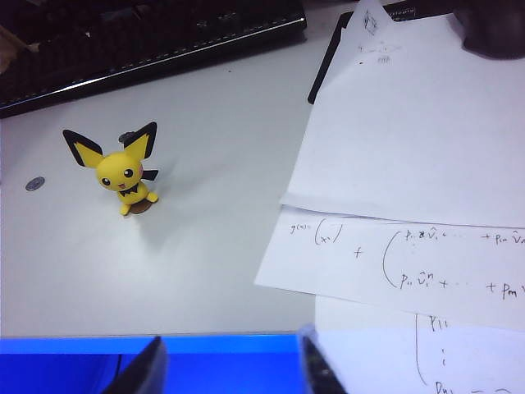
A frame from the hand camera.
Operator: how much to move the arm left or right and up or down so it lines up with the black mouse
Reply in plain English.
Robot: Slide 20.3 cm to the right and 3.9 cm up.
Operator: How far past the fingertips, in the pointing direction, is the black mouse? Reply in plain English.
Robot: 30.3 cm forward.
